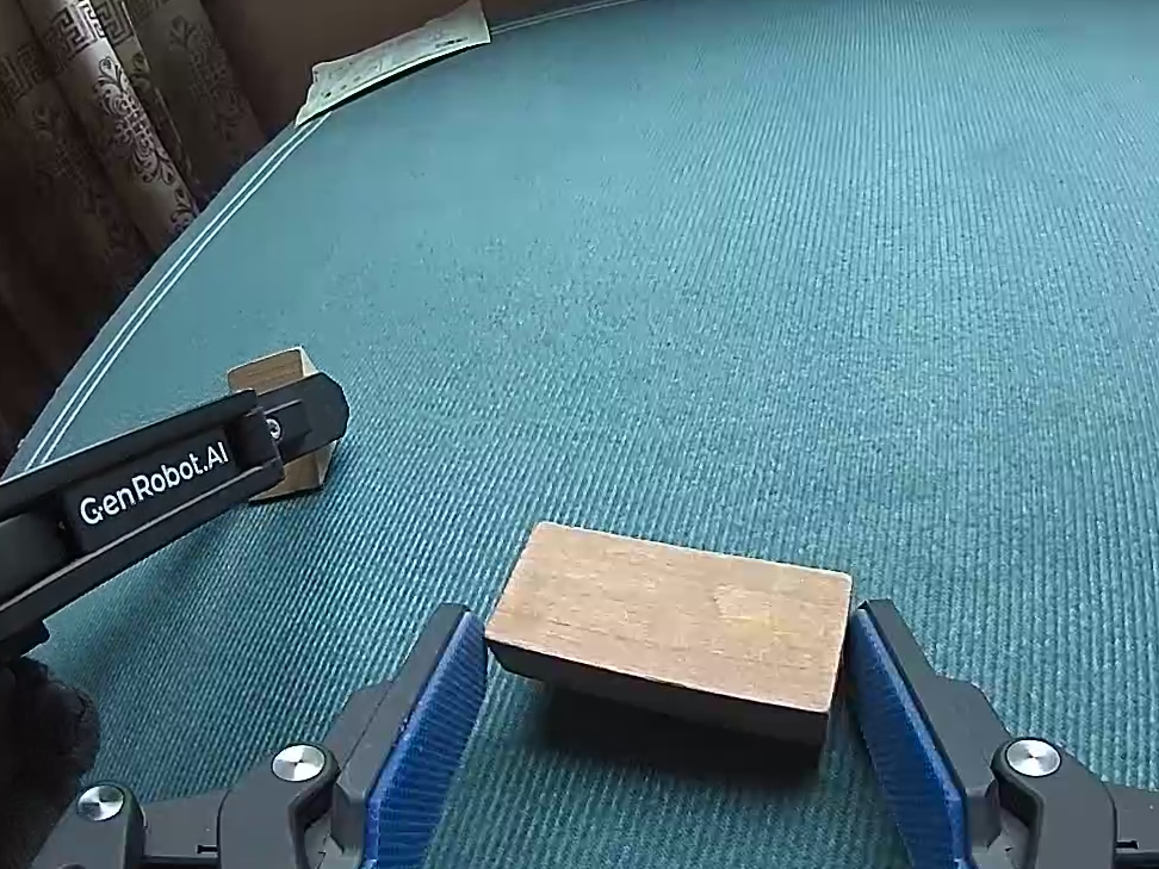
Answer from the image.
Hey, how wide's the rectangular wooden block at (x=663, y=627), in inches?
1.1 inches
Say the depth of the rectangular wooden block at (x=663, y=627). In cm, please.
11.6 centimeters
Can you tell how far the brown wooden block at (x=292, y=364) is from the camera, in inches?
7.3 inches
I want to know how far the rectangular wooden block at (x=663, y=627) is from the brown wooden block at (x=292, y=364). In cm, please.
13.4 centimeters
